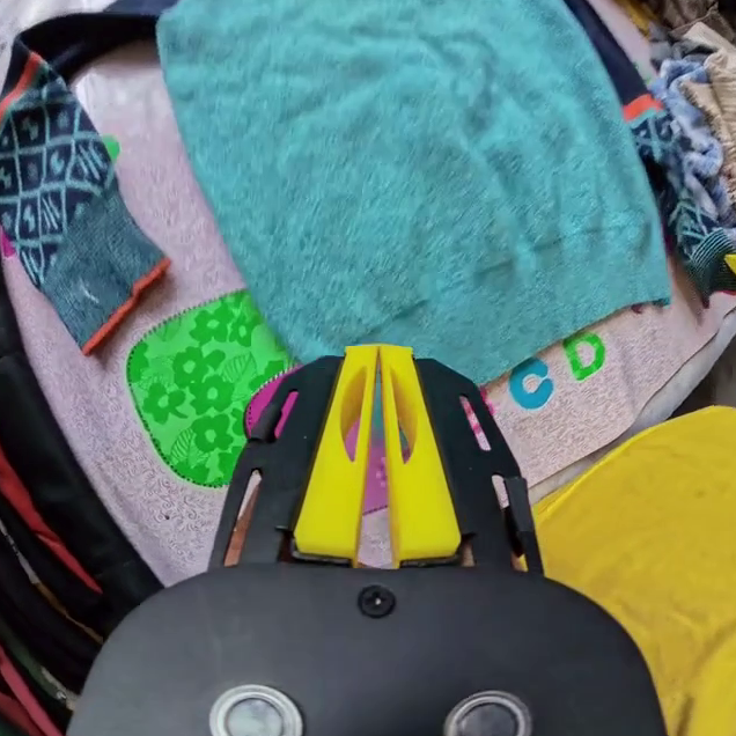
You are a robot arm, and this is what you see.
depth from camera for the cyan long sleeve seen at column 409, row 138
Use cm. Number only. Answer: 23.9
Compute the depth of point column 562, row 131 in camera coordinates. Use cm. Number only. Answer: 26.4
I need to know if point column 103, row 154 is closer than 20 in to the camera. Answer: yes
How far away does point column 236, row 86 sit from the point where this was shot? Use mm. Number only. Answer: 208
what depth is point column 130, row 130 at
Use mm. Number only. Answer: 206
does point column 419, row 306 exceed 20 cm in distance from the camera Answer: yes
